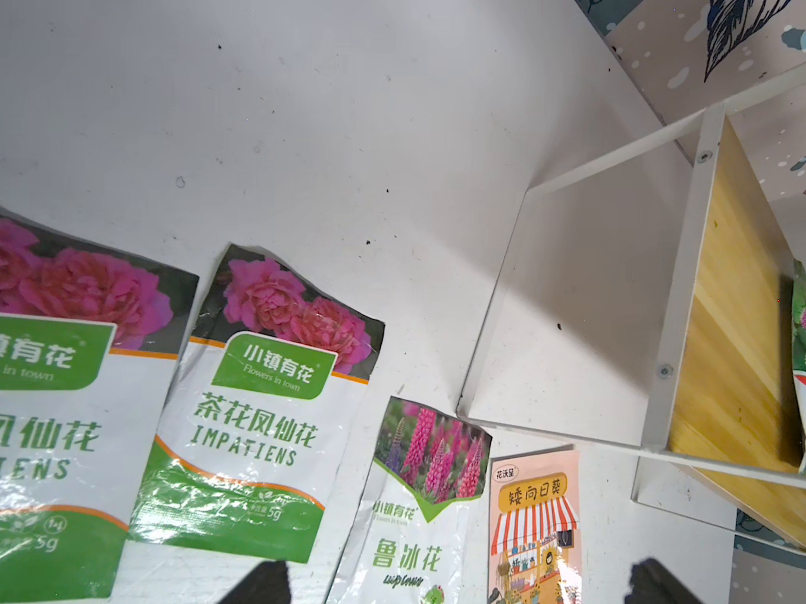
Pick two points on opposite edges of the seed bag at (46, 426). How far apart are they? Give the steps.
Actual size ≈ 15.1 cm
Endpoints: (46, 229), (46, 599)
Apparent size = 599 - 229 = 370 px
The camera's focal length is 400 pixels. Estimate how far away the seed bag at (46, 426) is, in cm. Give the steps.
Distance from the camera = focal length * actual size / apparent size = 400 * 15.1 / 370 = 16.3 cm
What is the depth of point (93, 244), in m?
0.187
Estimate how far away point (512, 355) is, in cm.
35.4
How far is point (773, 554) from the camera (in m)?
0.673
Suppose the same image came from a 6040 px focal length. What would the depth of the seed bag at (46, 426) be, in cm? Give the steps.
Distance from the camera = focal length * actual size / apparent size = 6040 * 15.1 / 370 = 246.5 cm
